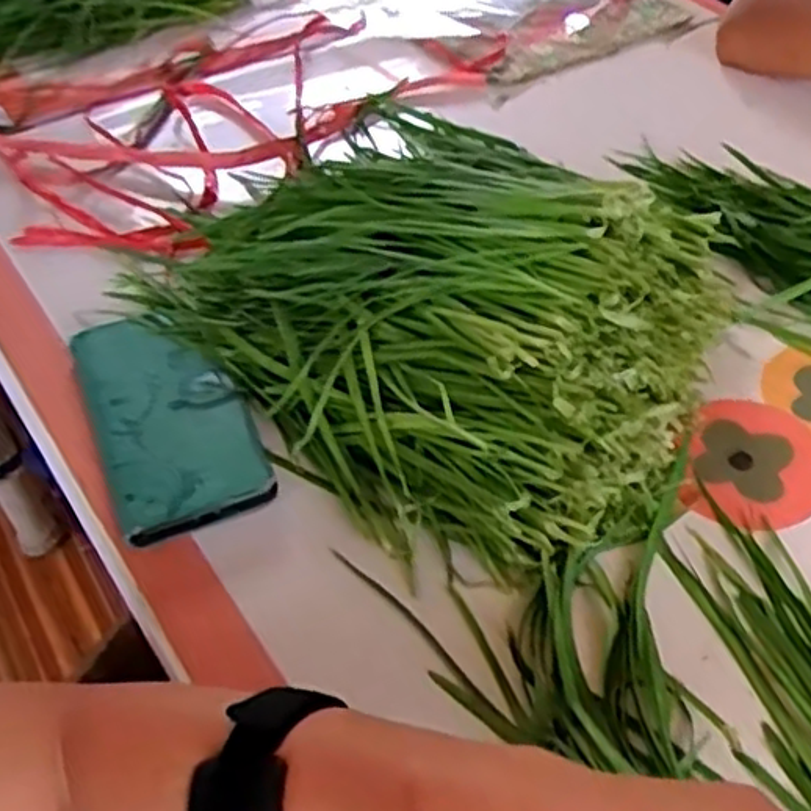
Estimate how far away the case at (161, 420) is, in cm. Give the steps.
Edge pixels: (118, 320), (192, 530)
Actual span ≈ 12.4 cm
Apparent span = √((192 - 118)² + (530 - 320)²) = 223 px
Focal length ≈ 910 px
Depth = focal length × actual span / apparent span = 910 × 12.4 / 223 = 50.6 cm
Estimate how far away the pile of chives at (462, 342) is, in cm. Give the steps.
Edge pixels: (120, 276), (662, 488)
Actual span ≈ 34.5 cm
Apparent span = √((662 - 120)² + (488 - 276)²) = 582 px
Depth = focal length × actual span / apparent span = 910 × 34.5 / 582 = 53.9 cm
